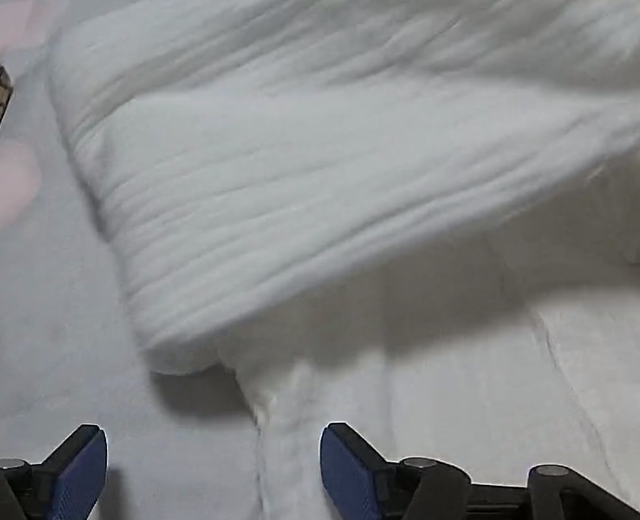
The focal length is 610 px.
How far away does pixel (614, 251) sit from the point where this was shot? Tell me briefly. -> I'd estimate 21.6 cm.
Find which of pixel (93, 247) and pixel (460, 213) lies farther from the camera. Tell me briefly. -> Pixel (93, 247).
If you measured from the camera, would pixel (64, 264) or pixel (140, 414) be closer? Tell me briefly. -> Pixel (140, 414), I think.
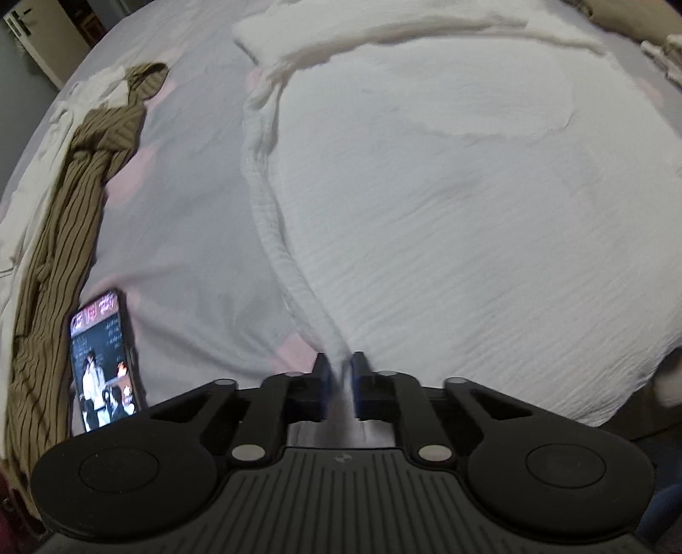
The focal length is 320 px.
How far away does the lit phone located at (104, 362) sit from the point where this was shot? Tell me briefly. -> I'd estimate 18.2 cm.
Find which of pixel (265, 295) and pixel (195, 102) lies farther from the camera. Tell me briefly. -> Pixel (195, 102).
